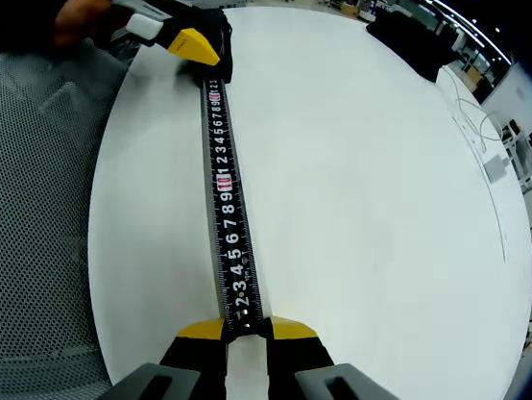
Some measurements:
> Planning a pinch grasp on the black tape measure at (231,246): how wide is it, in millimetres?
23 millimetres
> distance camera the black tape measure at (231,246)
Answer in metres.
0.125 metres
